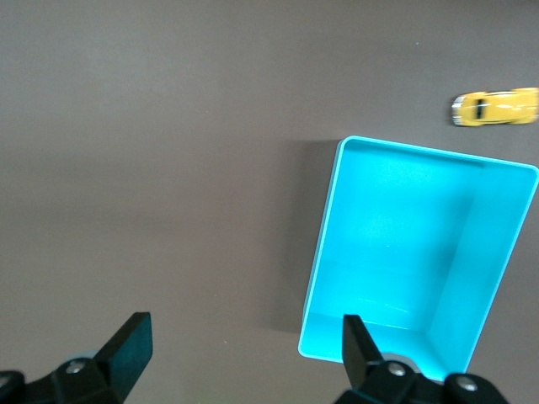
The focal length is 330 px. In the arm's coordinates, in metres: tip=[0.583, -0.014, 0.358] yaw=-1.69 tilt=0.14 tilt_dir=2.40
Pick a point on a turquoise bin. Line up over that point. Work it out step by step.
Turquoise bin: at (422, 222)
Spot straight below the gripper: (281, 188)
Error right in the image ≈ 0.222 m
Error up in the image ≈ -0.055 m
Image right, in the arm's axes = (cos(yaw), sin(yaw)) = (cos(-1.69), sin(-1.69)) = (-0.119, -0.993)
Image up, in the arm's axes = (-sin(yaw), cos(yaw)) = (0.993, -0.119)
Move = error right * image right + error up * image up = 0.222 * (-0.119, -0.993) + (-0.055) * (0.993, -0.119) = (-0.081, -0.214) m
New position = tip + move = (0.583, -0.014) + (-0.081, -0.214) = (0.502, -0.228) m
Length of the move = sqrt((-0.081)^2 + (-0.214)^2) = 0.229 m
Lined up before moving (within 0.02 m)? 0.229 >= 0.02, so no
